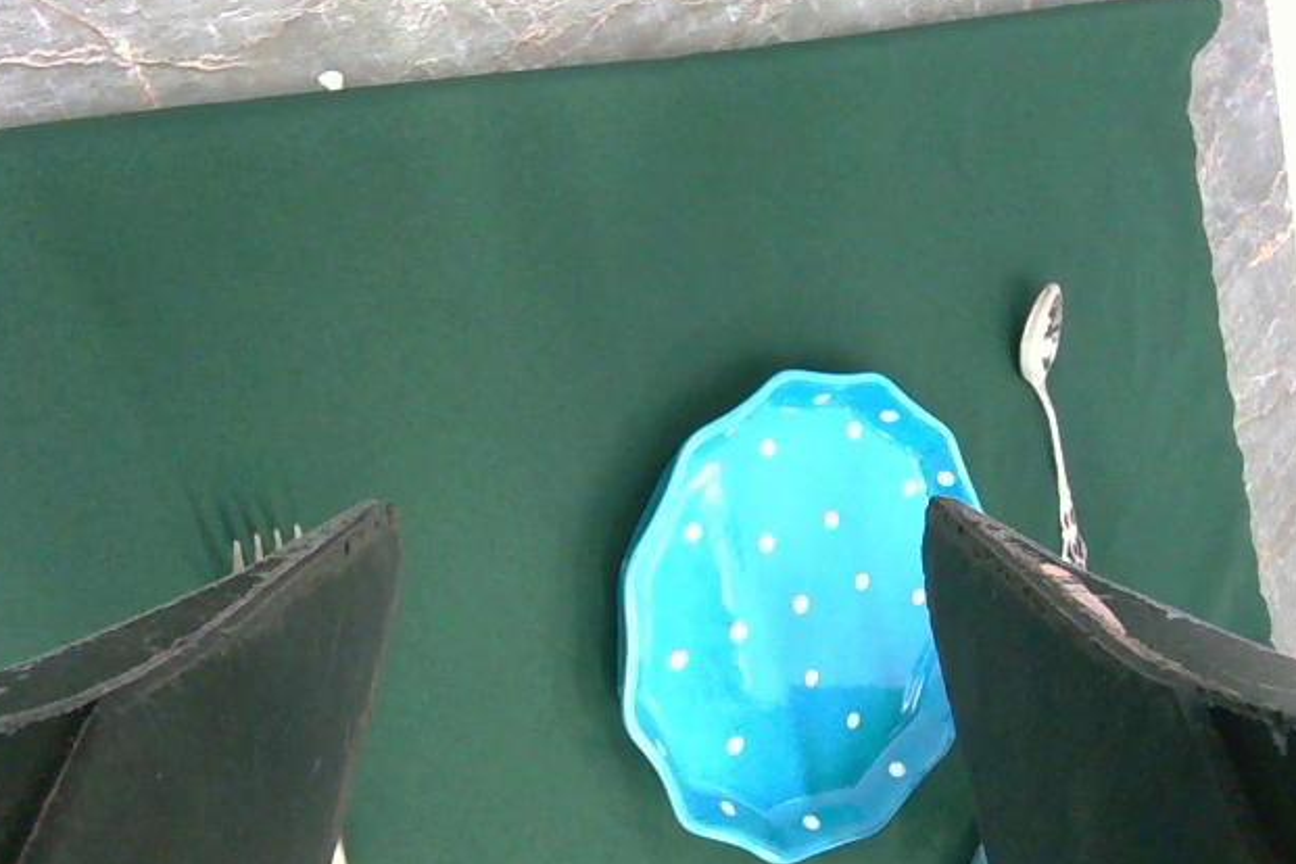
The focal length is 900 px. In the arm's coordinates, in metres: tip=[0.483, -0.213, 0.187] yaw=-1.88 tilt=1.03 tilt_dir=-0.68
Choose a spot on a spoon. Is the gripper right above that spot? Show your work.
Spoon: pixel (1040, 343)
Where the gripper would land: (396, 484)
Error right in the image ≈ 0.325 m
Error up in the image ≈ 0.063 m
Image right, in the arm's axes = (cos(yaw), sin(yaw)) = (cos(-1.88), sin(-1.88)) = (-0.304, -0.953)
Image up, in the arm's axes = (-sin(yaw), cos(yaw)) = (0.953, -0.304)
Move = error right × image right + error up × image up = 0.325 × (-0.304, -0.953) + 0.063 × (0.953, -0.304) = (-0.039, -0.329) m
Goal = tip + move = (0.483, -0.213) + (-0.039, -0.329) = (0.444, -0.542) m
Length of the move = √((-0.039)² + (-0.329)²) = 0.331 m
Lined up (within 0.02 m)? 0.331 ≥ 0.02, so no
